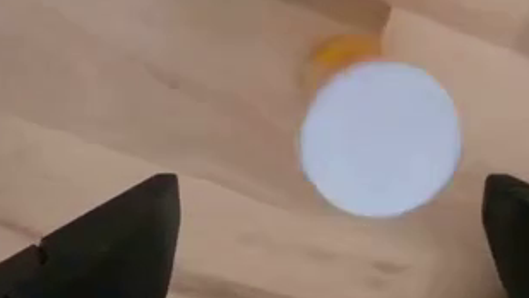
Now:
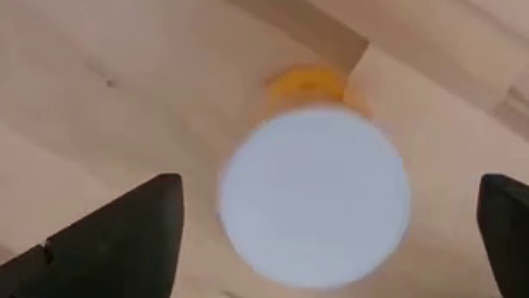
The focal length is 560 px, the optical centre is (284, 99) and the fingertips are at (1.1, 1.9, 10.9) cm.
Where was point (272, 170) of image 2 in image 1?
[343, 122]
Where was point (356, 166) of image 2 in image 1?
[413, 104]
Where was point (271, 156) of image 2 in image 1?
[340, 110]
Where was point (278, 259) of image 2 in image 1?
[362, 194]
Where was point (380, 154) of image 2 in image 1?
[429, 92]
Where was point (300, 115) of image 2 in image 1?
[352, 76]
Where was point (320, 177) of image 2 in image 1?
[384, 119]
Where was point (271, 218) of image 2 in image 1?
[350, 162]
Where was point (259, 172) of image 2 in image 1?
[333, 125]
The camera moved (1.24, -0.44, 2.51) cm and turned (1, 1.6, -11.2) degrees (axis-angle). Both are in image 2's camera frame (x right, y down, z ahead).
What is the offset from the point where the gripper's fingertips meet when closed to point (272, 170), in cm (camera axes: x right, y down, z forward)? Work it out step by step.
Match in image 1: (343, 122)
Lens distortion: small
Corrected for the turn = (343, 122) rotated by (-1, -1.6, 11.2) degrees = (321, 141)
Shift in x = 321 - 272 = 49 px
Pixels from centre = 321 - 284 = 37 px
Depth = (focal length * move right - pixels from centre * move ahead) / shift = (560 * 1.24 - 37 * 2.51) / 49 = (694.4 - 92.87) / 49 = 601.53 / 49 = 12.3 cm
Right of the camera = (x - centre x) * depth / focal length = (272 - 284) * 12.3 / 560 = -0.3 cm
Down from the camera = (y - centre y) * depth / focal length = (170 - 99) * 12.3 / 560 = 1.6 cm
Offset = (right, down, depth) - fingertips = (-0.3, 1.6, 12.3) - (1.1, 1.9, 10.9) = (-1.4, -0.3, 1.4) cm
Would closing now pinch that exact spot? maybe
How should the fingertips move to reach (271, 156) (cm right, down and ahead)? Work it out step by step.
Match in image 1: (340, 110)
Lens distortion: small
Corrected for the turn = (340, 110) rotated by (-1, -1.6, 11.2) degrees = (320, 129)
Shift in x = 320 - 271 = 49 px
Pixels from centre = 320 - 284 = 36 px
Depth = (focal length * move right - pixels from centre * move ahead) / shift = (560 * 1.24 - 36 * 2.51) / 49 = (694.4 - 90.36) / 49 = 604.04 / 49 = 12.3 cm
Right of the camera = (x - centre x) * depth / focal length = (271 - 284) * 12.3 / 560 = -0.3 cm
Down from the camera = (y - centre y) * depth / focal length = (156 - 99) * 12.3 / 560 = 1.3 cm
Offset = (right, down, depth) - fingertips = (-0.3, 1.3, 12.3) - (1.1, 1.9, 10.9) = (-1.4, -0.6, 1.4) cm
Would closing now pinch that exact spot? maybe
